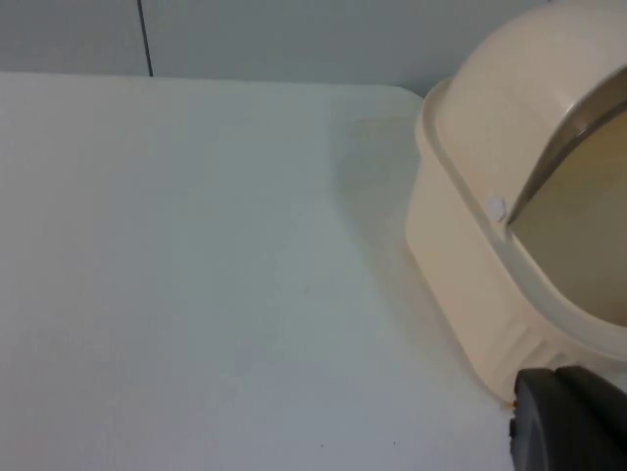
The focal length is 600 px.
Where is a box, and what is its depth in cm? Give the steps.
Position in the image: (471, 285)
Endpoints: (516, 19), (516, 375)
Span in the image = 375 - 19 = 356 px
Real span ≈ 24.1 cm
Distance from the camera = focal length * real span / span in the image = 600 * 24.1 / 356 = 40.6 cm
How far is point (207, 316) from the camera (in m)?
0.49
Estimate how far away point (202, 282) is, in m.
0.51
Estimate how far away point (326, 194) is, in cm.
58.2
